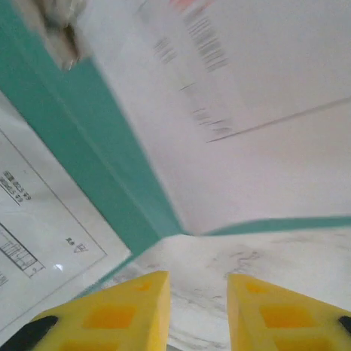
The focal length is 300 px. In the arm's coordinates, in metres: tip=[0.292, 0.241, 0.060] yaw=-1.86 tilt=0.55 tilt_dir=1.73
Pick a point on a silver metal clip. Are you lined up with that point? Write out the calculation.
Silver metal clip: pixel (58, 20)
Where the gripper would land: (254, 197)
Offset right in the picture: about -0.091 m
Offset up in the picture: about 0.062 m
Picture right, in the arm's axes = (cos(yaw), sin(yaw)) = (cos(-1.86), sin(-1.86)) = (-0.285, -0.958)
Picture up, in the arm's axes = (-sin(yaw), cos(yaw)) = (0.958, -0.285)
Move = offset right * picture right + offset up * picture up = -0.091 * (-0.285, -0.958) + 0.062 * (0.958, -0.285) = (0.085, 0.070) m
Target = tip + move = (0.292, 0.241) + (0.085, 0.070) = (0.377, 0.311) m
Length of the move = sqrt(0.085^2 + 0.070^2) = 0.110 m
Lined up (within 0.02 m)? 0.110 >= 0.02, so no
